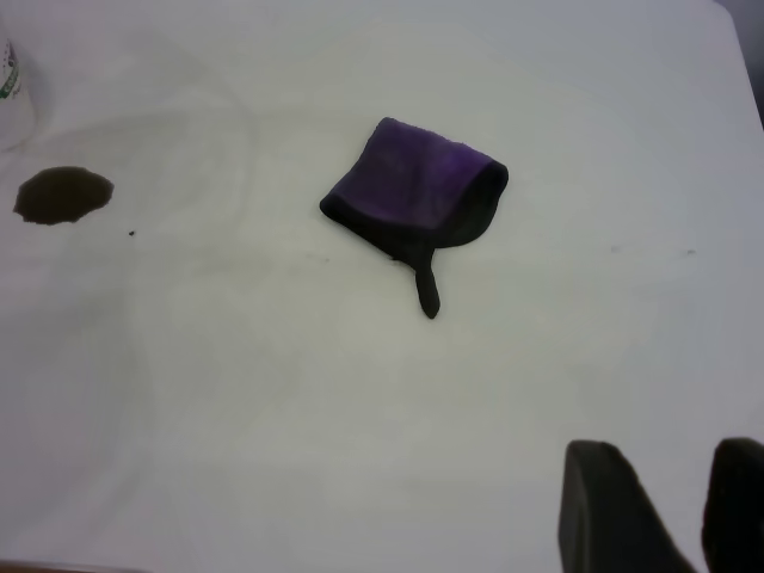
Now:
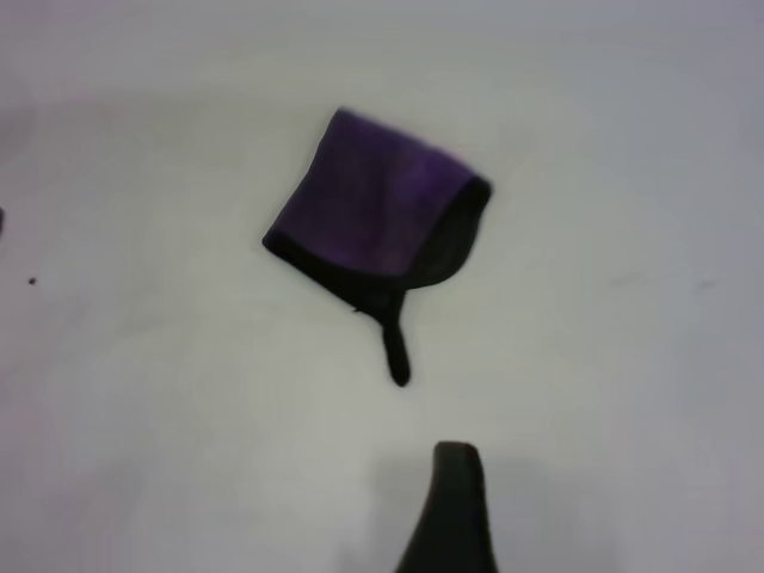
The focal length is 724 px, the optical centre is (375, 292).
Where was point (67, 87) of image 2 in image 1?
[171, 100]
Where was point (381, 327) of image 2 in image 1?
[414, 272]
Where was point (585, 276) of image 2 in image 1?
[589, 243]
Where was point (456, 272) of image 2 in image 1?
[478, 237]
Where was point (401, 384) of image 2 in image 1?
[430, 317]
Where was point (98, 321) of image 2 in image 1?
[181, 259]
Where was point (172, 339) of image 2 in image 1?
[240, 274]
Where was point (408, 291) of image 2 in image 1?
[437, 249]
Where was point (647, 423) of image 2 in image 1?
[648, 355]
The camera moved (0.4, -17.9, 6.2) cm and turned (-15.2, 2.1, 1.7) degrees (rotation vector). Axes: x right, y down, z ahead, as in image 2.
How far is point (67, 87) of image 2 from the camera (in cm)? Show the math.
Same point in image 1: (171, 100)
Lens distortion: small
Without the rotation = (171, 100) rotated by (15.2, -2.1, -1.7) degrees = (107, -123)
Shift in y = -123 - 87 = -210 px
Pixels from centre = -123 - 292 = -415 px
Depth = (focal length * move down - pixels from centre * move ahead) / shift = (724 * (-17.9) - (-415) * 6.2) / (-210) = (-12959.6 - (-2573)) / (-210) = -10386.6 / (-210) = 49.5 cm
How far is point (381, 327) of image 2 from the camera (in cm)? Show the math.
Same point in image 1: (414, 272)
Lens distortion: small
Without the rotation = (414, 272) rotated by (15.2, -2.1, -1.7) degrees = (385, 73)
Shift in y = 73 - 327 = -254 px
Pixels from centre = 73 - 292 = -219 px
Depth = (focal length * move down - pixels from centre * move ahead) / shift = (724 * (-17.9) - (-219) * 6.2) / (-254) = (-12959.6 - (-1357.8)) / (-254) = -11601.8 / (-254) = 45.7 cm
